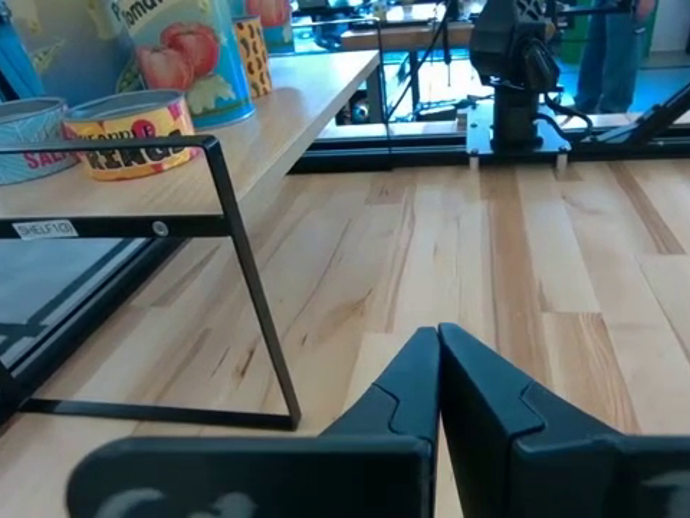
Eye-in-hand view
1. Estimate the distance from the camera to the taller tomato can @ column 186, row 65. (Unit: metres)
0.305 m.
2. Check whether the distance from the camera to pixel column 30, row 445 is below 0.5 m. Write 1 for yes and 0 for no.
1
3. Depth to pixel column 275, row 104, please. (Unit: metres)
0.365 m.
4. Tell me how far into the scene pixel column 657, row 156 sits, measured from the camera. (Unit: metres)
0.528 m.
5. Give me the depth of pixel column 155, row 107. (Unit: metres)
0.259 m.
